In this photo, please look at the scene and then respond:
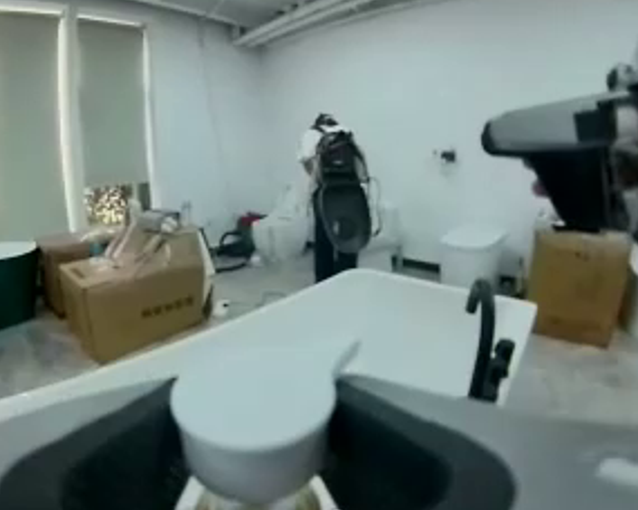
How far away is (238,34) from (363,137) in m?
2.051

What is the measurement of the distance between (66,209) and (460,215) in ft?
11.794

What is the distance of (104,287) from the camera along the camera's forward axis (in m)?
1.550

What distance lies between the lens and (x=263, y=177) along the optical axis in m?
4.401

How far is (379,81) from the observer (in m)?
3.143

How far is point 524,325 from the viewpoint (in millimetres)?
1067

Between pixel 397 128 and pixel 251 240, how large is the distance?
6.318ft

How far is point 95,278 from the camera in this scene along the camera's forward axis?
1.623 metres

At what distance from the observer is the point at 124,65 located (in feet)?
8.645

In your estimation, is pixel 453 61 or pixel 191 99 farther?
pixel 191 99

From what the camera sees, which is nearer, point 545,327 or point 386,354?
point 386,354

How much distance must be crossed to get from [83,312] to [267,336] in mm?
1159

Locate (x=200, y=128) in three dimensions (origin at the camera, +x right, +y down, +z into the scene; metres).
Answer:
(-1.307, -1.429, 3.477)

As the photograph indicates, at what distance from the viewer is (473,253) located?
2353 millimetres

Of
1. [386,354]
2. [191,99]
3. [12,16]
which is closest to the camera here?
[386,354]

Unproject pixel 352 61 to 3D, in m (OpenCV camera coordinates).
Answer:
(0.419, -1.995, 3.243)

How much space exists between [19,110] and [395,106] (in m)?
3.478

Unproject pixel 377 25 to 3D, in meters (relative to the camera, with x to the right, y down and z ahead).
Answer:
(0.672, -2.240, 2.972)

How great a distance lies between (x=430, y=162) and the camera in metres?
3.076

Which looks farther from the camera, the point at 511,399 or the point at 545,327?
the point at 545,327

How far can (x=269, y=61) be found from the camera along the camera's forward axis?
12.763ft

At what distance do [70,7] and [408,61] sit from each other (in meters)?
3.224

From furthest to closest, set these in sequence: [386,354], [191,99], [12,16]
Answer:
[191,99]
[12,16]
[386,354]
